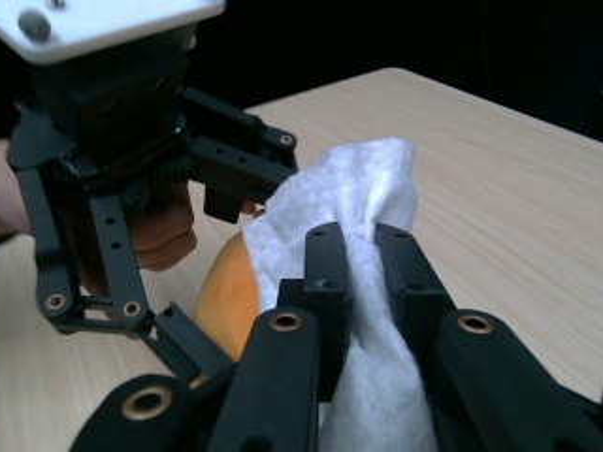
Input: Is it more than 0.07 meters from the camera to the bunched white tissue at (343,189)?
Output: yes
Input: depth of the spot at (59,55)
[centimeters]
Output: It's roughly 10.5 centimeters from the lens.
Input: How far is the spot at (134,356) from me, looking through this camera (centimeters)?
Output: 27.2 centimeters or so.
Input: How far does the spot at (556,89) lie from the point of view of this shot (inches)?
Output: Somewhere near 56.4 inches.
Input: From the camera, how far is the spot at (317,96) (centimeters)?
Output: About 58.6 centimeters from the camera.
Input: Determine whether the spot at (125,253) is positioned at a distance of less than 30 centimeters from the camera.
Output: yes
